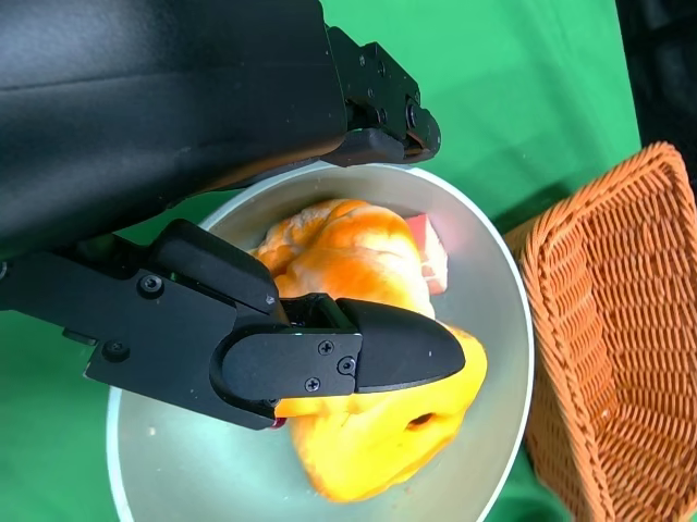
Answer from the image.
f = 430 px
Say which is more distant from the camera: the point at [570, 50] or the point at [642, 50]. The point at [642, 50]
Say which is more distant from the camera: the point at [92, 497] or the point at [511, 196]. The point at [511, 196]
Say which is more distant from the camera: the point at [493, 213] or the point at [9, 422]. The point at [493, 213]
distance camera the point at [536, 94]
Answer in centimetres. 35.6 centimeters
